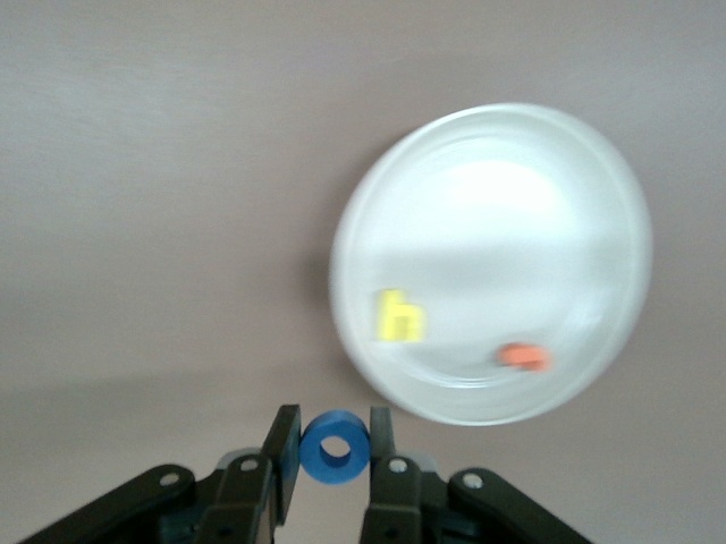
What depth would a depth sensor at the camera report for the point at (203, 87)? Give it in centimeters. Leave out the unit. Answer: 24.8
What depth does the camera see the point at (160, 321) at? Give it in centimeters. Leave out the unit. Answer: 26.8
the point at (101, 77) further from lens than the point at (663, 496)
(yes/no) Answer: No
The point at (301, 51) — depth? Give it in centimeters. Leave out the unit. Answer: 25.2
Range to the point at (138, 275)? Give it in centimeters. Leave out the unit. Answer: 26.2
